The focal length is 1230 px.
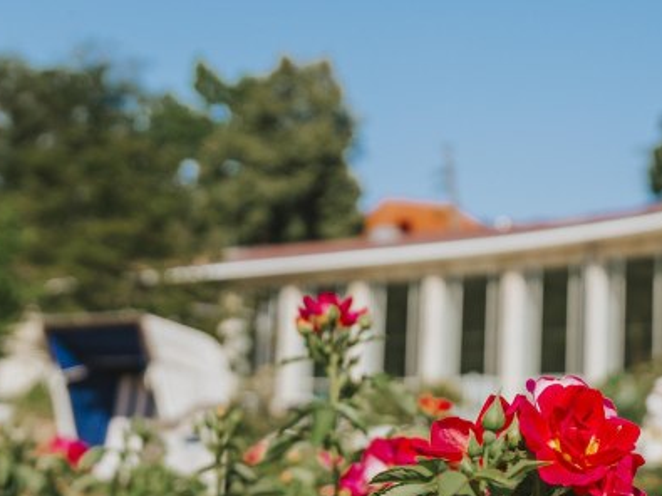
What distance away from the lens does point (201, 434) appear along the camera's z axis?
2648 mm

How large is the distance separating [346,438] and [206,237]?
2844cm

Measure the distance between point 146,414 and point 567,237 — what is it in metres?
17.1

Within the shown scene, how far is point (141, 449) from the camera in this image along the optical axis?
3171mm

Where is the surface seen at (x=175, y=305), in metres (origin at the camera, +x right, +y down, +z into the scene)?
(-3.16, 1.21, 26.16)

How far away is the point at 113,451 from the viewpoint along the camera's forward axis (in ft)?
10.4

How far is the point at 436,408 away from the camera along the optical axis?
2.54 metres

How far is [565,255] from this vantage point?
94.8ft

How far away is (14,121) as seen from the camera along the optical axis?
51.3 meters

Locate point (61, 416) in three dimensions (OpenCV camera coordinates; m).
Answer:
(-2.78, 1.77, 13.34)

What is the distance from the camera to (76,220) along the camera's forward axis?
90.4 ft

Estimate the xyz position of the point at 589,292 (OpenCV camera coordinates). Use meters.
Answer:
(6.04, 1.04, 28.29)

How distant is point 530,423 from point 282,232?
1790 inches

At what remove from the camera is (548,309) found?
2940 centimetres

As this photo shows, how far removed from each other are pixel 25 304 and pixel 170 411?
14.4m

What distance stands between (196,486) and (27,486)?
1.89 ft

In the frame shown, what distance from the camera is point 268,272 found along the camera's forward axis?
110 feet

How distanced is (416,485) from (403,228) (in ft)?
157
